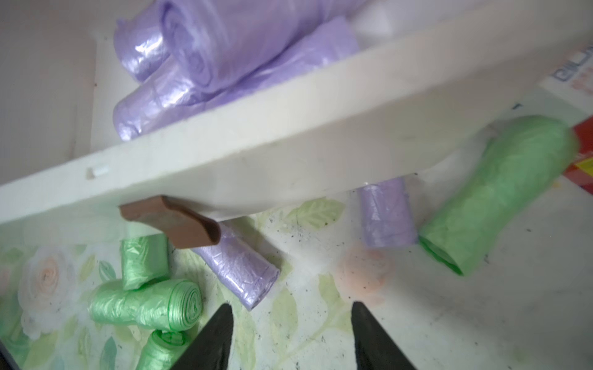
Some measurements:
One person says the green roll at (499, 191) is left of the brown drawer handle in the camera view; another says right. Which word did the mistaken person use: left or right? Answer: left
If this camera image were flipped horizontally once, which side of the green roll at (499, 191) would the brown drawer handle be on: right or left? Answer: right
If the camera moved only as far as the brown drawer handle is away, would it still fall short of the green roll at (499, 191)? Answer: yes
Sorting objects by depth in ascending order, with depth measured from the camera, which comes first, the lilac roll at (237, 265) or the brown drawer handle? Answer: the brown drawer handle
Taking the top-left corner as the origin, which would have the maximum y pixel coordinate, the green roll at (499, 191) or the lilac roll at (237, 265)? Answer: the lilac roll
